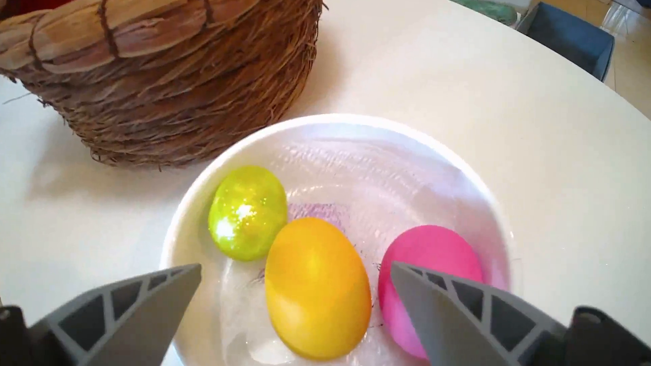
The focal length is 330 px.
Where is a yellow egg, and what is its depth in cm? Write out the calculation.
Pixel: (318, 295)
Edge pixels: (304, 218), (329, 359)
Size in pixels = √((329 − 304)² + (359 − 218)²) = 143 px
Actual size ≈ 5.3 cm
Depth = focal length × actual size ÷ size in pixels = 330 × 5.3 ÷ 143 = 12.2 cm
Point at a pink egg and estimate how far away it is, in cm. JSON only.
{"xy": [429, 246], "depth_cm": 12.3}
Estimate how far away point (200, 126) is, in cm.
18.6
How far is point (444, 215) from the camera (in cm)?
15.0
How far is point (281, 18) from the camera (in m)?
0.17
